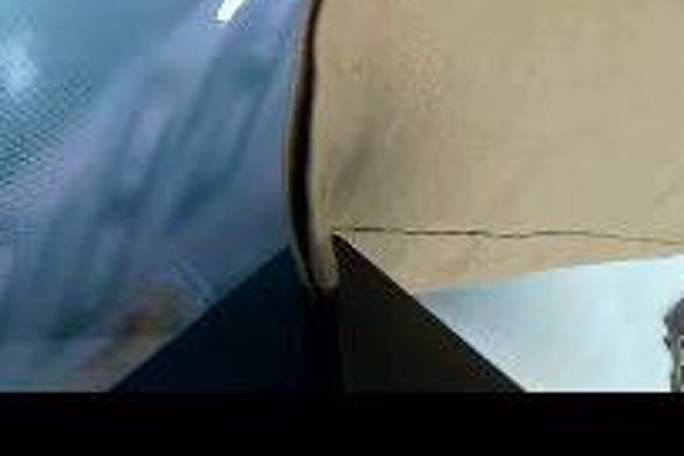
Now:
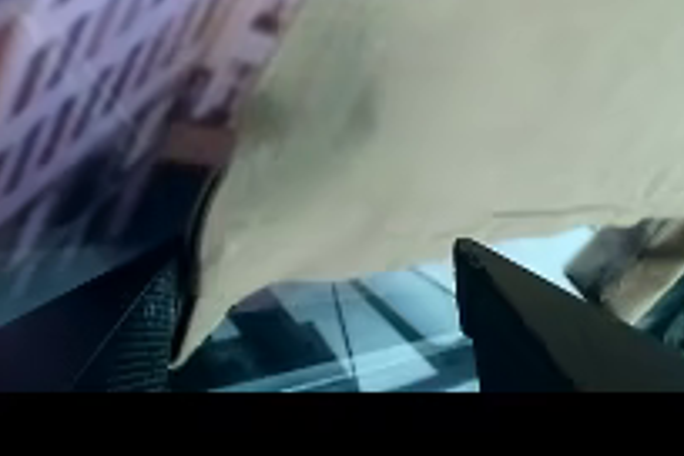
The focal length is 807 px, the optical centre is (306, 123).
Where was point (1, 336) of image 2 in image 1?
on the gripper
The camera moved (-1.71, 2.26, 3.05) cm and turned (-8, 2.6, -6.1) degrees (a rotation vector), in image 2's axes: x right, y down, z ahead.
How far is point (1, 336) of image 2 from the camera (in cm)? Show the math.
In image 1: it moves with the camera, so can't triangulate
Depth ≈ 10.4 cm
